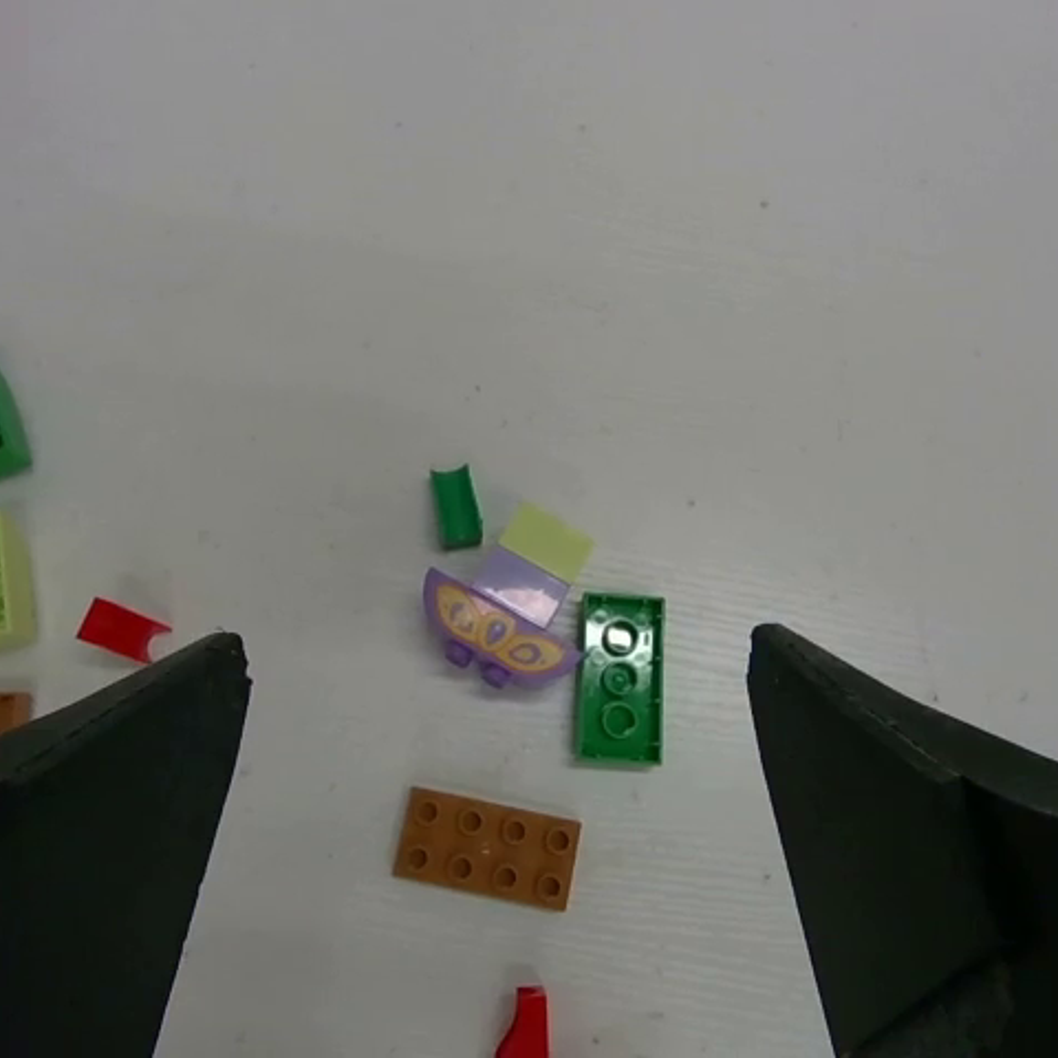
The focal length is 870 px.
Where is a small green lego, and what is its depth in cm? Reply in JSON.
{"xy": [622, 627], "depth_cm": 34.2}
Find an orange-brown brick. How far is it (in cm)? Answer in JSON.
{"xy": [461, 843], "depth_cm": 30.9}
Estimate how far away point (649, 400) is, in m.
0.37
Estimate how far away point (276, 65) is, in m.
0.41
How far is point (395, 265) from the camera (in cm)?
38.3
